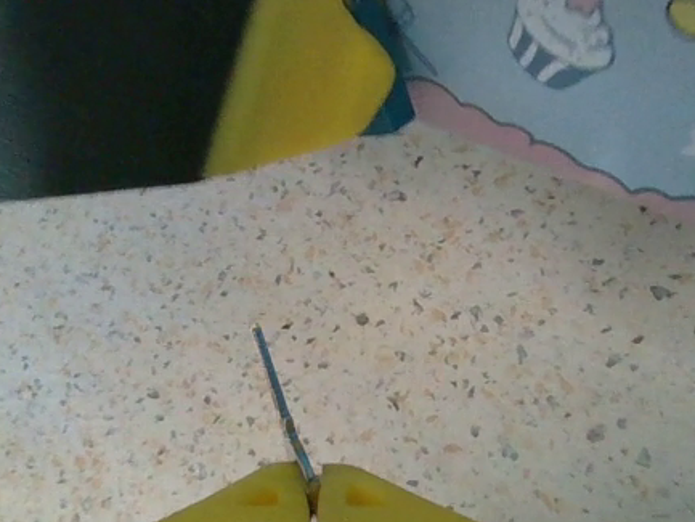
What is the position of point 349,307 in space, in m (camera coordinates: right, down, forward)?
(0.000, 0.013, 0.173)

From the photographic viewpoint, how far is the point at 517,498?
0.453 ft

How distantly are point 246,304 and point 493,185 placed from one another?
0.078 m

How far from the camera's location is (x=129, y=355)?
0.199m

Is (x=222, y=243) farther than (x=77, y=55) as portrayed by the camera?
Yes

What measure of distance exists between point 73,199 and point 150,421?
10.4 centimetres

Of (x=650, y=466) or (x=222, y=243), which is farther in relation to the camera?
(x=222, y=243)

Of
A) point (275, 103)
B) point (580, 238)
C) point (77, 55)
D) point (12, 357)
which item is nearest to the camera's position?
point (77, 55)

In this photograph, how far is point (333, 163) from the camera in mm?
194

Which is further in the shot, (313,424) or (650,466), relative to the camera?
(313,424)

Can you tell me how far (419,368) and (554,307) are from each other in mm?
35

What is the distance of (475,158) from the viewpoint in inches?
6.87

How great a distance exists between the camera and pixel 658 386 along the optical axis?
13.6 centimetres

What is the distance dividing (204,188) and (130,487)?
0.098m

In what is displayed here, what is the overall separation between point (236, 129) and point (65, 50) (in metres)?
0.027

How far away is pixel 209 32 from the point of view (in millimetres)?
85

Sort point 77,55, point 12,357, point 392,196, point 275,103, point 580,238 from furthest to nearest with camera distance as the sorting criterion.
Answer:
point 12,357 → point 392,196 → point 580,238 → point 275,103 → point 77,55

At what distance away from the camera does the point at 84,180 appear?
8.3cm

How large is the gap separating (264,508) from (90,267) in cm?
17.1

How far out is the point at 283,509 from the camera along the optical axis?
76 mm

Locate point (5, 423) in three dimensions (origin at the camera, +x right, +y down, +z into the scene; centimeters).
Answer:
(-12.0, 5.7, 21.1)

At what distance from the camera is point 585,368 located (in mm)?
143

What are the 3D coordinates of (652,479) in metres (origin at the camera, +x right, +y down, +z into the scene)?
(0.061, 0.044, 0.129)
